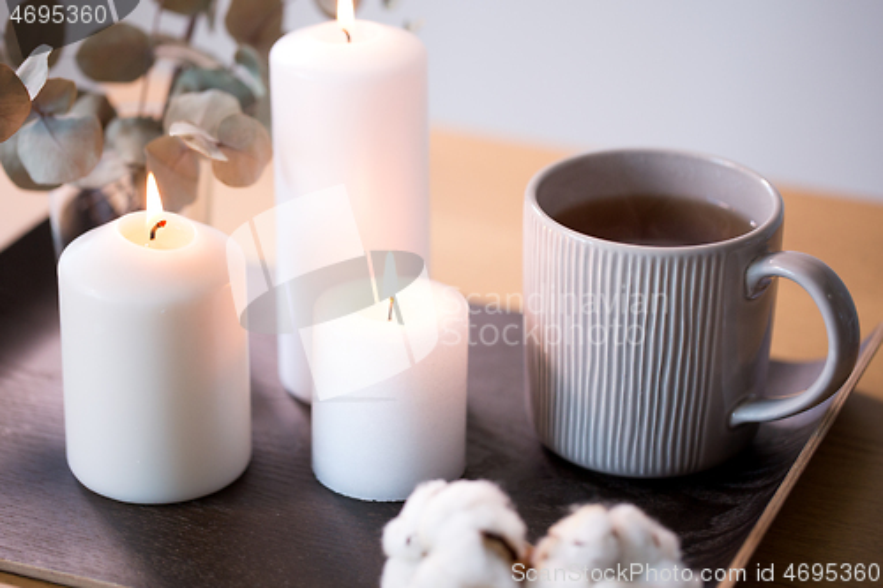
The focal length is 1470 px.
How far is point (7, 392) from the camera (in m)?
0.591
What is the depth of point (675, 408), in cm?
53.0
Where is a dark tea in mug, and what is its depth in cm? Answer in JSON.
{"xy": [656, 219], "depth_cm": 57.3}
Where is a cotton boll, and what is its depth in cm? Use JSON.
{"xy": [472, 514], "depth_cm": 43.8}
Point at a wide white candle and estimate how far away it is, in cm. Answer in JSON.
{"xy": [352, 142], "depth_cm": 55.0}
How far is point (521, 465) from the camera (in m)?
0.555
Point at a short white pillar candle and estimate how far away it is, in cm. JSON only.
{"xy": [154, 361], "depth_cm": 51.3}
